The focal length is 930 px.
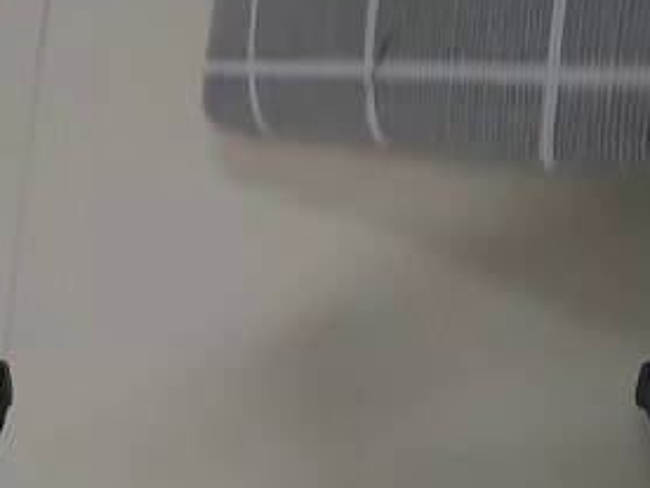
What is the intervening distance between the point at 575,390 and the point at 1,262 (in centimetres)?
22.2

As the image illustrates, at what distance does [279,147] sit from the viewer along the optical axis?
0.17 m

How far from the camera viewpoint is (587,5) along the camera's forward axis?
10.1 centimetres

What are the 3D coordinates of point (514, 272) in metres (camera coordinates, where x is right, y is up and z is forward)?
(0.024, -0.004, 0.121)

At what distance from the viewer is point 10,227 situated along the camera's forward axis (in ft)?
0.95

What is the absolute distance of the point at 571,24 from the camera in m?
0.10

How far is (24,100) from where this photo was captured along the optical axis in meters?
0.29

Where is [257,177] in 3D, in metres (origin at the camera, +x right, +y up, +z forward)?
(-0.013, 0.012, 0.176)

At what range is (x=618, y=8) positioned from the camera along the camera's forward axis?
0.321ft

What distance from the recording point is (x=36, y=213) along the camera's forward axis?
273mm

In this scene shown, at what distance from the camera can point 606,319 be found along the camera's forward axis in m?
0.11

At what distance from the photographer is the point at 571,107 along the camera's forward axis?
0.10 meters

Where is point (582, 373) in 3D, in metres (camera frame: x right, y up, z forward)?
(0.030, -0.015, 0.111)
